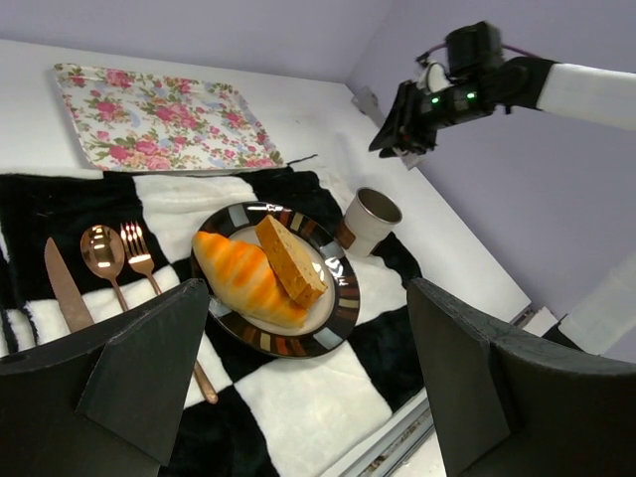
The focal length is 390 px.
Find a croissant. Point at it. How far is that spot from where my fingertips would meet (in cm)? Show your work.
Where the fingertips would meet: at (305, 286), depth: about 14.9 cm
Croissant: at (239, 273), depth: about 40.4 cm
Forward = object depth - fingertip depth = 40.4 - 14.9 = 25.5 cm
Right of the fingertips: about -7.8 cm
Down from the fingertips: about 1.4 cm
Distance = sqrt(forward^2 + right^2 + down^2) = sqrt(25.5^2 + (-7.8)^2 + 1.4^2) = 26.7 cm
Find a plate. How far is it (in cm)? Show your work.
Position in the image: (137, 121)
Edge pixels: (71, 115), (268, 137)
Apparent span = sqrt((268 - 71)^2 + (137 - 115)^2) = 198 px
Physical span: about 29.1 cm
Distance = focal length * physical span / apparent span = 390 * 29.1 / 198 = 57.3 cm
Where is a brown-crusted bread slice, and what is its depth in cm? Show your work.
Position in the image: (290, 260)
Edge pixels: (265, 218), (314, 302)
Apparent span = sqrt((314 - 265)^2 + (302 - 218)^2) = 97 px
Physical span: about 11.3 cm
Distance = focal length * physical span / apparent span = 390 * 11.3 / 97 = 45.4 cm
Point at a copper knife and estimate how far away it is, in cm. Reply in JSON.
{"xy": [74, 308], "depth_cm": 34.5}
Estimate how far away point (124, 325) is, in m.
0.10
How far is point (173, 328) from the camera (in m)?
0.11
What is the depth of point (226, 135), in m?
0.63
